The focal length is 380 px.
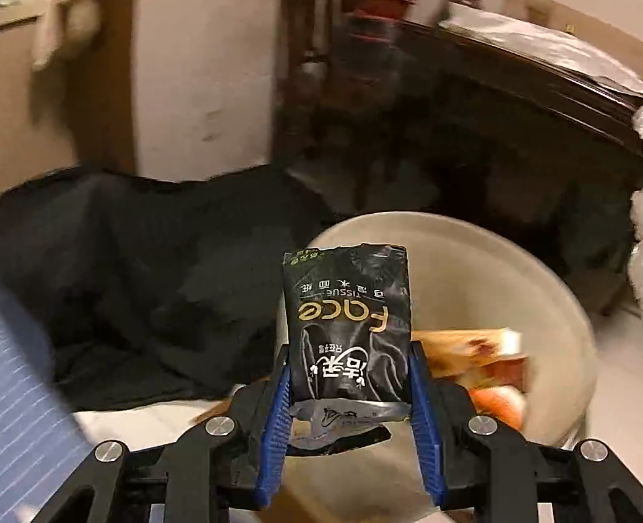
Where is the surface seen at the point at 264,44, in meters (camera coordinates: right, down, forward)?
(-0.217, -0.774, 1.197)

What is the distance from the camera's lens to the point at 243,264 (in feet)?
2.783

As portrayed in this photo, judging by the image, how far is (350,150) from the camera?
1.694 m

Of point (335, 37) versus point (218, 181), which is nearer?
point (218, 181)

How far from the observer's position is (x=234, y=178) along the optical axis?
45.69 inches

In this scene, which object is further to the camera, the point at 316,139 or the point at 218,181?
the point at 316,139

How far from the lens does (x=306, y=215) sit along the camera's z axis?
110.0 centimetres

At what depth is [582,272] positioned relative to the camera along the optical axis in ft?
4.349

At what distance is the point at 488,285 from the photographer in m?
0.358

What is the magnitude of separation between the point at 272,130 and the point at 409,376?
1515mm

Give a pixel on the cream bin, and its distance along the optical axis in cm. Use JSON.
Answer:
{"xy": [568, 301], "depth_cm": 28.7}

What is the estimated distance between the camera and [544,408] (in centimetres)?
27.2

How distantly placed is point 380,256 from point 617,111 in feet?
2.154

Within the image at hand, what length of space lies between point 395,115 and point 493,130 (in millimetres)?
897

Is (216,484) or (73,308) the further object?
(73,308)

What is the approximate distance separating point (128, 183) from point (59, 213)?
0.618 feet

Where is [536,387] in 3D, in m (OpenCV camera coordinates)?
(0.198, 0.120, 0.300)

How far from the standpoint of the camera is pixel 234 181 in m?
1.149

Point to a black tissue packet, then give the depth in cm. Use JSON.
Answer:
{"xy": [346, 320], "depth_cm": 11.1}
